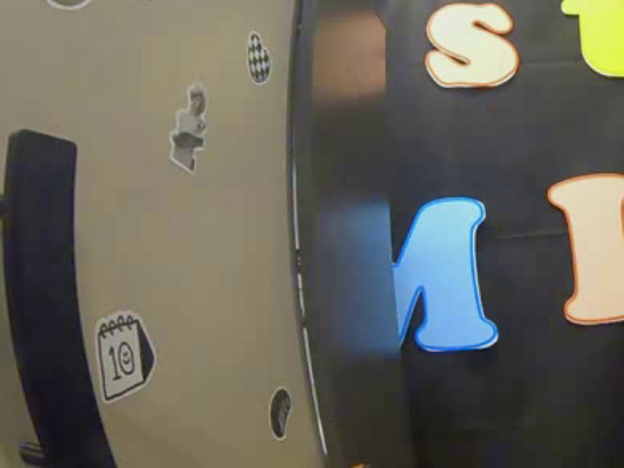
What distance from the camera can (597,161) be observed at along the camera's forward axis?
2.505ft

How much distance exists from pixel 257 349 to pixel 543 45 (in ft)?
2.725

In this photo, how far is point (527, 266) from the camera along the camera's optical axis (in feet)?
2.577

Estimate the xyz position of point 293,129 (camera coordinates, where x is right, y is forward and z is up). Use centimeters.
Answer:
(-1.9, 42.7, 9.9)

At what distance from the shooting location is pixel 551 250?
77.4cm

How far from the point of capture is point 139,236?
0.262 metres

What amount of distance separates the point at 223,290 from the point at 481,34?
2.647 ft

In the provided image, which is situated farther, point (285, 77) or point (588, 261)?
point (588, 261)

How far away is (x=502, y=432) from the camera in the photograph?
766 mm

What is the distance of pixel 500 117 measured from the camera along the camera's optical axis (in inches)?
33.03

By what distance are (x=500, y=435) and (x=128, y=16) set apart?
2.790 feet

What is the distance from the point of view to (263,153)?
1.289 ft

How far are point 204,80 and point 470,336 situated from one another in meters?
0.664

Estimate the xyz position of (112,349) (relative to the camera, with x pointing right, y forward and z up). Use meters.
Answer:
(-0.103, 0.232, -0.059)

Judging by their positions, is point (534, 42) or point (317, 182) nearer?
point (317, 182)

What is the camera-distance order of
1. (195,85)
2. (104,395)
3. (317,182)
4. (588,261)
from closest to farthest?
(104,395) → (195,85) → (317,182) → (588,261)

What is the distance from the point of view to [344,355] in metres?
0.477

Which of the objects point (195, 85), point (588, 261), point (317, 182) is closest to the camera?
point (195, 85)

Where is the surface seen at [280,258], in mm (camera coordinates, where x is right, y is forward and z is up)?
(-26, 410, -22)

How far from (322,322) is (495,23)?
77.6cm

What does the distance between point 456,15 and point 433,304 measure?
64.1 centimetres

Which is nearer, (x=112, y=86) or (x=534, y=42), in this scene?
(x=112, y=86)

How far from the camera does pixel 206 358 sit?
30.3cm
